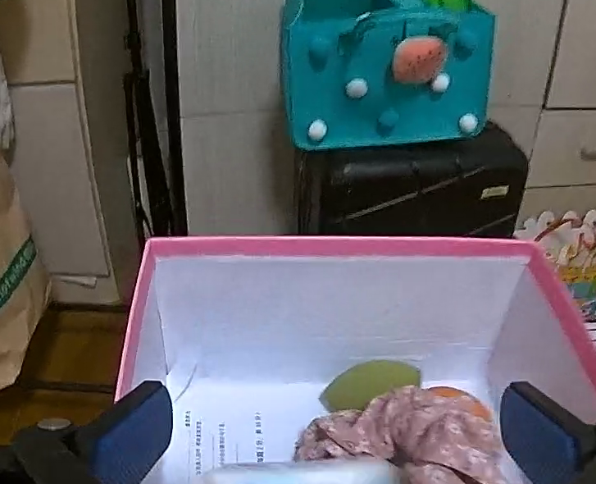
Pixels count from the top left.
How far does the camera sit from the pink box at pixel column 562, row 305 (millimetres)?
Roughly 271 mm.
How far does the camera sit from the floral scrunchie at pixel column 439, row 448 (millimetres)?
Roughly 233 mm.
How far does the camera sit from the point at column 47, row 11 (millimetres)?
Roughly 926 mm.
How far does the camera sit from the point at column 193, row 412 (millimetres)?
Roughly 329 mm.
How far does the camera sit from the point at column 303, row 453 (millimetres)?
Roughly 284 mm.
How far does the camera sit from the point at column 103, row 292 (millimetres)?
Roughly 1277 mm.
